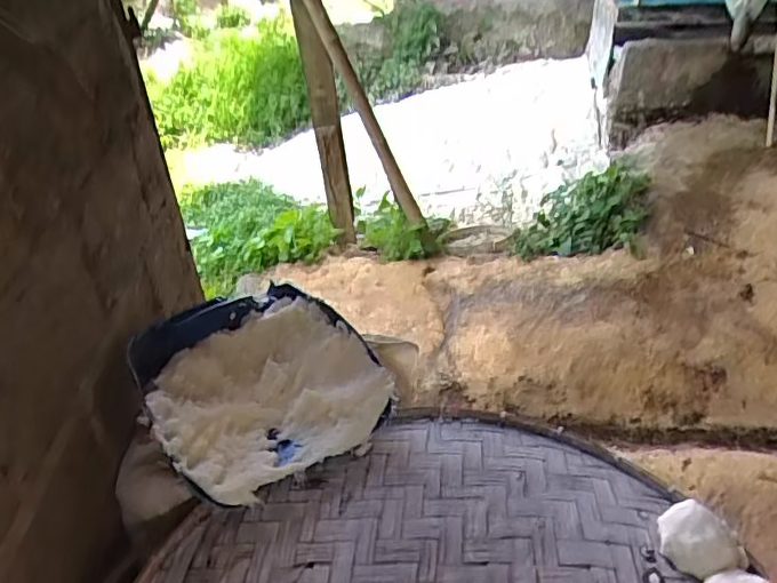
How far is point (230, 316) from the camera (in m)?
0.880
